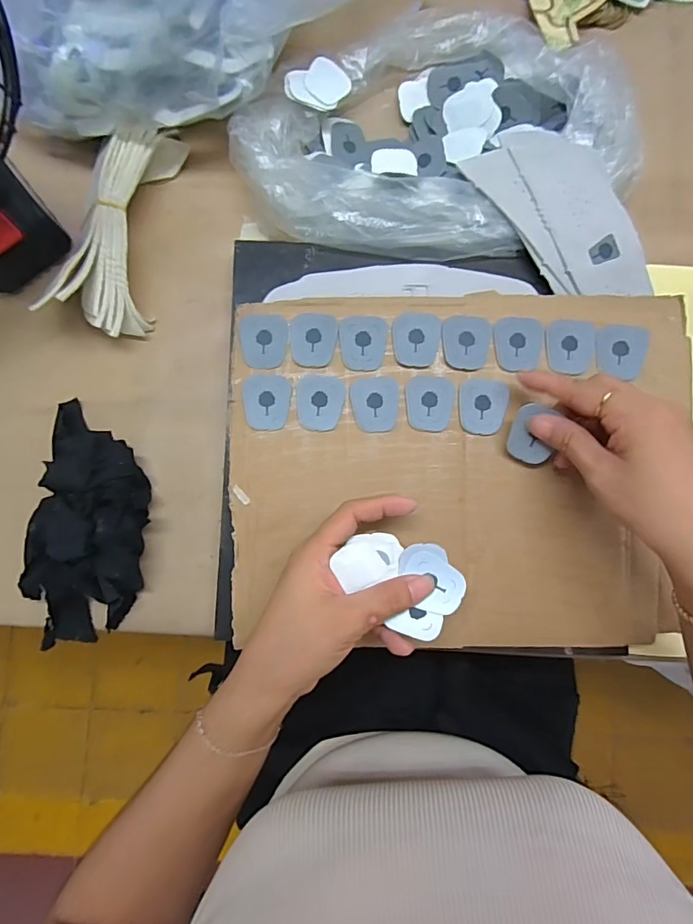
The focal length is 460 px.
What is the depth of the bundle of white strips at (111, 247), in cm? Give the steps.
Endpoints: (174, 131), (105, 335)
Real size ≈ 17.0 cm
Apparent size = √((174 - 105)² + (335 - 131)²) = 215 px
Depth = focal length × real size / apparent size = 460 × 17.0 / 215 = 36.4 cm
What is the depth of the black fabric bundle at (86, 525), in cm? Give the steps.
Endpoints: (80, 402), (43, 651)
Real size ≈ 18.5 cm
Apparent size = √((80 - 43)² + (651 - 402)²) = 252 px
Depth = focal length × real size / apparent size = 460 × 18.5 / 252 = 33.8 cm
